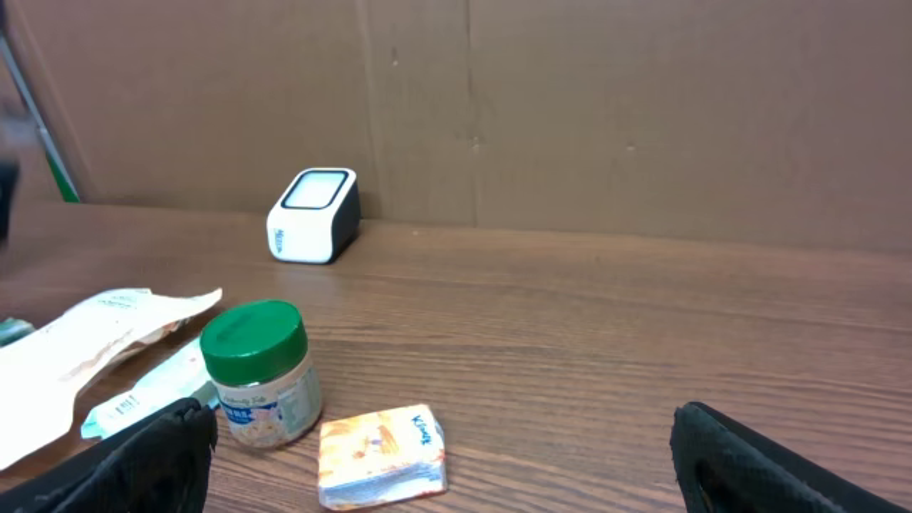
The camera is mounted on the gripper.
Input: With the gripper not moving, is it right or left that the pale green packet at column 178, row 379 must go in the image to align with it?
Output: right
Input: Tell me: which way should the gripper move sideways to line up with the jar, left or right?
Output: left
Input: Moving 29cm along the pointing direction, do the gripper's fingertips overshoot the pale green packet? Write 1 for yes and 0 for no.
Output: 1
